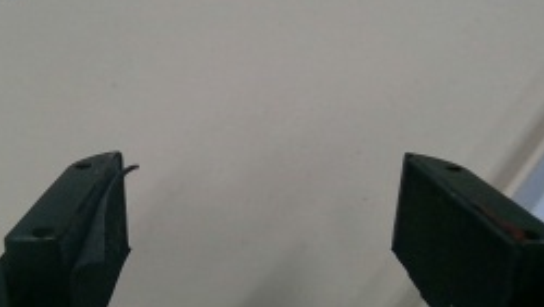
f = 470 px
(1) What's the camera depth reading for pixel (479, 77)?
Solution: 18.4 cm.
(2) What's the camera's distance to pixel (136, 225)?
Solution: 15.0 cm.
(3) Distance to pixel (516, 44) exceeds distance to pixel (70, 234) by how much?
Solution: 12.4 cm.
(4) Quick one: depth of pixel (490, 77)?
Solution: 18.4 cm.
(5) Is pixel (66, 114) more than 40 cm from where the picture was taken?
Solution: No.
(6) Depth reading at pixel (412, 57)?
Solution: 18.9 cm.
